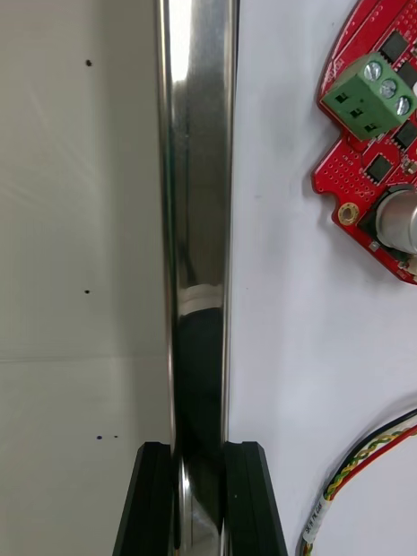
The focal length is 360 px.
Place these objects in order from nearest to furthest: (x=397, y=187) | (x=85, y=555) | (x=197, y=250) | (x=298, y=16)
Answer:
(x=197, y=250) < (x=298, y=16) < (x=397, y=187) < (x=85, y=555)

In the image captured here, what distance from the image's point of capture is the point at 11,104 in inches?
3.56

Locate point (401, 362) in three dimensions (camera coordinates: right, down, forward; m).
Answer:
(0.078, 0.034, 0.144)

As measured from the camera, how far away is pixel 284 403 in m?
0.143

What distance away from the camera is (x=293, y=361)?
13.6cm

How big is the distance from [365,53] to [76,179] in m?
0.090

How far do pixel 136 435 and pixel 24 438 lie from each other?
4.1 cm

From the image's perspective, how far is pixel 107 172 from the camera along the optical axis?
0.101 metres

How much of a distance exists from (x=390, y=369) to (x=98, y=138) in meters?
0.138

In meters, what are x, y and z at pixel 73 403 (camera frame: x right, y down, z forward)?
(-0.048, 0.045, 0.125)

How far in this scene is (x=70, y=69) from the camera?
0.297 feet

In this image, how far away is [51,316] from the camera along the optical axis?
0.113 metres

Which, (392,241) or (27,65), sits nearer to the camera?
(27,65)

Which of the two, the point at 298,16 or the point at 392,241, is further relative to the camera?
the point at 392,241

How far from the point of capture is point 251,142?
0.105 m

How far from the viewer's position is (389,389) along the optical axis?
14.8cm

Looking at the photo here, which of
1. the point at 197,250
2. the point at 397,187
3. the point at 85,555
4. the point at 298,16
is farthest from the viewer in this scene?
the point at 85,555

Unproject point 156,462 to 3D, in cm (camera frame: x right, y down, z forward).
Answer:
(-1.3, 4.7, 8.8)

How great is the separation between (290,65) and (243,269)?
2.41 inches

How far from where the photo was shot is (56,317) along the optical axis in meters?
0.113

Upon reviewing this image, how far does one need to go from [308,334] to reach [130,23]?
0.112 metres

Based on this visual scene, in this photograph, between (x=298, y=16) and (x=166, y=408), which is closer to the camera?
(x=298, y=16)

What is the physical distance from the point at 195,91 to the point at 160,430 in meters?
0.119
